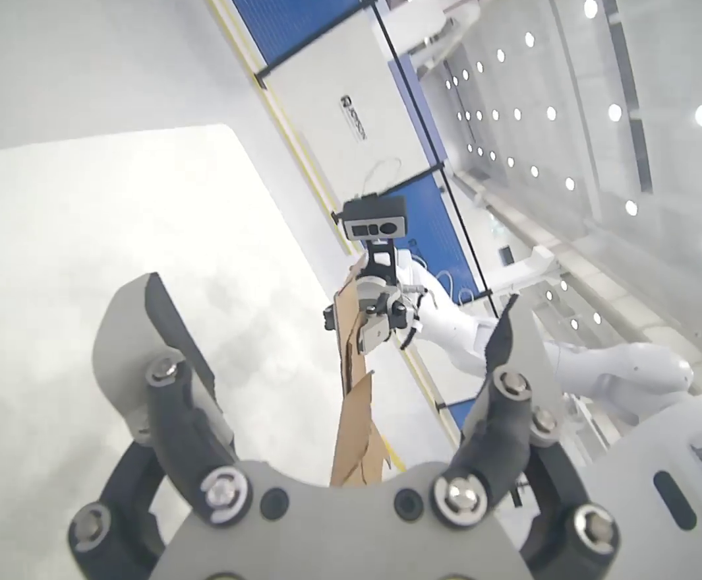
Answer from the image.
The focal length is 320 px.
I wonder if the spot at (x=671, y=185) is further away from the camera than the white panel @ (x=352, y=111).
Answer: yes
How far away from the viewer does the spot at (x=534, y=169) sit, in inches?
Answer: roughly 230.9 in
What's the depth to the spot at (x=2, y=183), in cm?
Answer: roughly 22.7 cm
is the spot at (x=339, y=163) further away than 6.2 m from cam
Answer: no
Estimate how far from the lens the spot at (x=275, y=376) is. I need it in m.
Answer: roughly 0.486 m
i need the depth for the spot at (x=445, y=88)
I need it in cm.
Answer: roughly 641.8 cm
